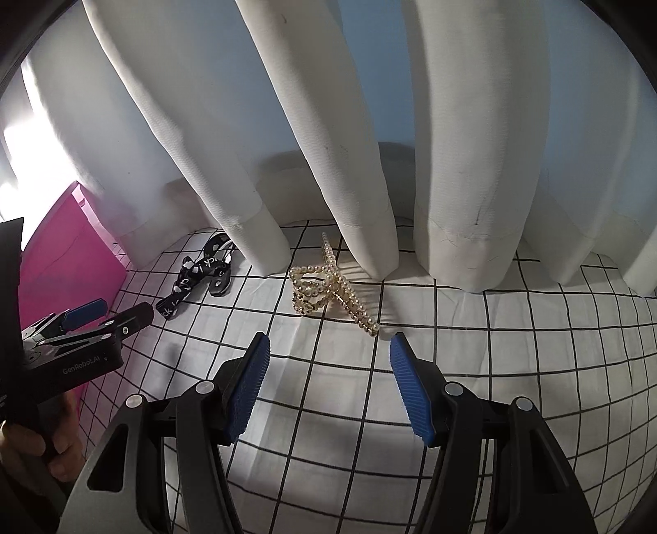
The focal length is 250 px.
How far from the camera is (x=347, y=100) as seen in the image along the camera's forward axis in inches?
4.18

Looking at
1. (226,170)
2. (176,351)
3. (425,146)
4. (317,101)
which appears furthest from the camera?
(176,351)

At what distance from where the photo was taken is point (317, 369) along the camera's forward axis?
185mm

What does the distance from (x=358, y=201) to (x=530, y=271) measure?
18.3cm

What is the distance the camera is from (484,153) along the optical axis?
96 millimetres

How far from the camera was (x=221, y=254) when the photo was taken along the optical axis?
0.268 meters

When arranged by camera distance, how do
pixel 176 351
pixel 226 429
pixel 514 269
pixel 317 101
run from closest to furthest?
1. pixel 226 429
2. pixel 317 101
3. pixel 514 269
4. pixel 176 351

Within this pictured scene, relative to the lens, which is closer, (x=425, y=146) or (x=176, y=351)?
(x=425, y=146)

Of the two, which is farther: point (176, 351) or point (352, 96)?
point (176, 351)

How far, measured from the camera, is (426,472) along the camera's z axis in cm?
12.3

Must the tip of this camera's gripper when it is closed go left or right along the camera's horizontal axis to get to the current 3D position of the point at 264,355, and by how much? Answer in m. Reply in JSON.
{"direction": "left", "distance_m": 0.031}

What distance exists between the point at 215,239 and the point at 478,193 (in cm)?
27.3

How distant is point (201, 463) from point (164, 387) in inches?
8.26

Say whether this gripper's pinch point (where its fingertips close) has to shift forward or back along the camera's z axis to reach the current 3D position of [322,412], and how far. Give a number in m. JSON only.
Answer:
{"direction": "forward", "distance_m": 0.035}

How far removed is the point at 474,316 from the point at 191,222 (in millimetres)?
374

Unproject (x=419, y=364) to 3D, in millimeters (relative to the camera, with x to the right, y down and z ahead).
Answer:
(36, 34, 93)

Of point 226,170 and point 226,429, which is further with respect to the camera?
point 226,170

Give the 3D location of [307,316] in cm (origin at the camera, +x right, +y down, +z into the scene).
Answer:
(-1.8, 3.1, 21.3)

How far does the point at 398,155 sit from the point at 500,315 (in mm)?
167

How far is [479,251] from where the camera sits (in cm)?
15.0

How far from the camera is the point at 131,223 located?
26.8cm

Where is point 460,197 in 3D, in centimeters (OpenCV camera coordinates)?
(7.5, -4.7, 12.5)

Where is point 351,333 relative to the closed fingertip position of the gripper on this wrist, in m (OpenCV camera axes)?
(0.017, 0.006, 0.068)

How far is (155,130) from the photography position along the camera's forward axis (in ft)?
0.420

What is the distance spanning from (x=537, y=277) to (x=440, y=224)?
133 mm

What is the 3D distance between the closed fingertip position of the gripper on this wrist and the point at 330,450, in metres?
0.083

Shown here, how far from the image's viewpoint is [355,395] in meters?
0.167
